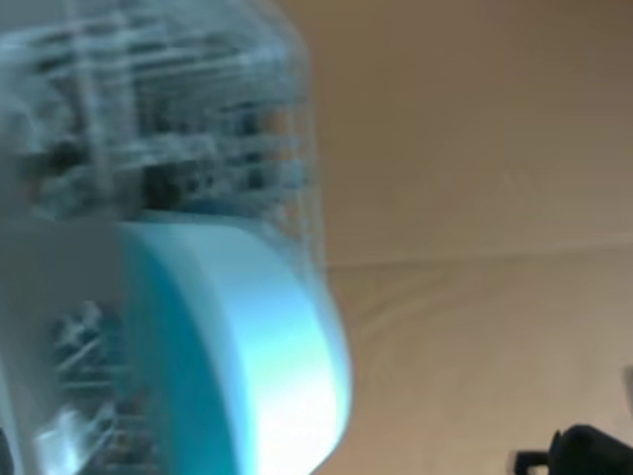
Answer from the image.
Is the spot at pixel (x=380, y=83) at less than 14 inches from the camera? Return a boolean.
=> false
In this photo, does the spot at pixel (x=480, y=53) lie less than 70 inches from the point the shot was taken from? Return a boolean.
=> true
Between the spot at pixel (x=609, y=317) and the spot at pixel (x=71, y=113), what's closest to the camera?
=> the spot at pixel (x=71, y=113)
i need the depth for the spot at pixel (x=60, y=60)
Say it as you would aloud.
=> eight inches
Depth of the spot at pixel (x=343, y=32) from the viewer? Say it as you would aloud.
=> thirty inches
